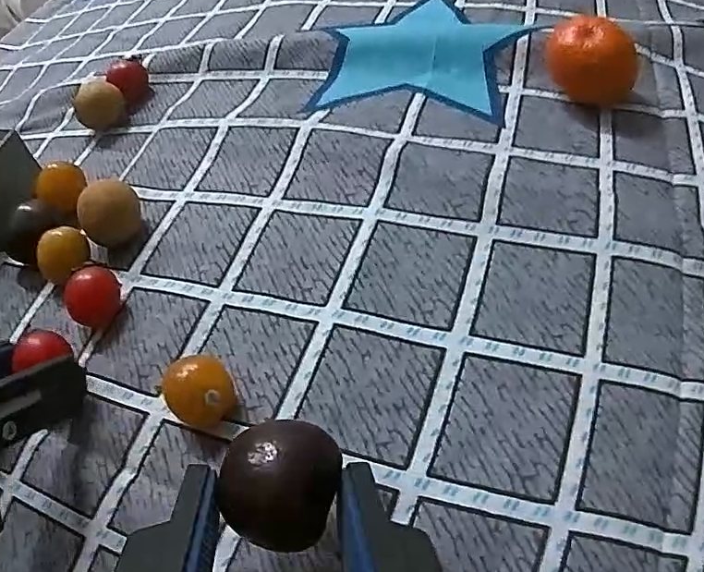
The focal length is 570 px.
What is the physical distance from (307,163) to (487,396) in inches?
4.52

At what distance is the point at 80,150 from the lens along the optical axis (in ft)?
0.851

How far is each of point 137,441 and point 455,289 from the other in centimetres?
10.6

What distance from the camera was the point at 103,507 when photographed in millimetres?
143

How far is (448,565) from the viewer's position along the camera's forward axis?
0.121 m

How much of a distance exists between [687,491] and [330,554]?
0.307 feet

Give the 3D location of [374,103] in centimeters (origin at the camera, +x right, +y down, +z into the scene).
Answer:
(1.1, -7.8, 23.3)

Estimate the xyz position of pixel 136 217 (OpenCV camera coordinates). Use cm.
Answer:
(-8.0, -2.7, 20.2)

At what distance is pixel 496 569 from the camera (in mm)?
119

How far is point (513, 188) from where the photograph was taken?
0.621ft

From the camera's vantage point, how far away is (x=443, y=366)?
0.508ft

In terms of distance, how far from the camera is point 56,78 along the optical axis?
0.328 m

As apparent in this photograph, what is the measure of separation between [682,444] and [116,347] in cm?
17.4

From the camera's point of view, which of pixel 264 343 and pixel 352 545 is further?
pixel 264 343

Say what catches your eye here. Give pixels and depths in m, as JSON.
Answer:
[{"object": "dark plum", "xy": [279, 483], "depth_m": 0.108}, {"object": "yellow tomato", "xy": [199, 392], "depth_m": 0.147}]

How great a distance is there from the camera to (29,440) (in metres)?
0.159

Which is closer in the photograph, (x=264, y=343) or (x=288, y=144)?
(x=264, y=343)

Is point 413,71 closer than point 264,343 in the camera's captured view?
No
